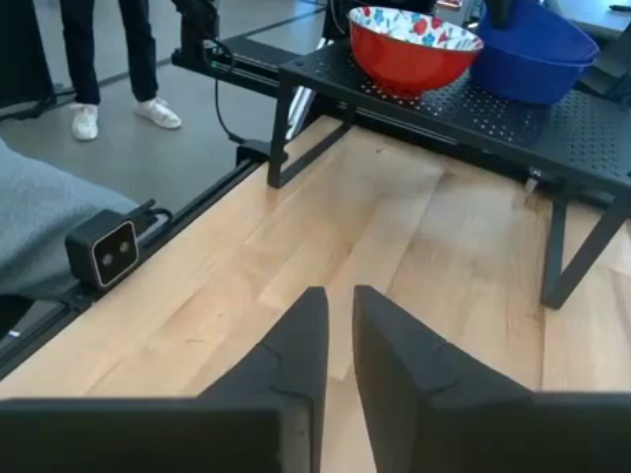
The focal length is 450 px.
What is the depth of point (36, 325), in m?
0.325
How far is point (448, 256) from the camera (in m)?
0.455
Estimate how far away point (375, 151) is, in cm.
61.4
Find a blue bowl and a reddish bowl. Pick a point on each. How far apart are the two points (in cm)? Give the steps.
Blue bowl: at (534, 59), depth ≈ 40.1 cm
Reddish bowl: at (415, 51), depth ≈ 35.1 cm
Gap across the image ≈ 12.1 cm
Depth gap = 40.1 − 35.1 = 5.0 cm
Straight-line distance = √(gap across the image² + depth gap²) = √(12.1² + 5.0²) = 13.1 cm
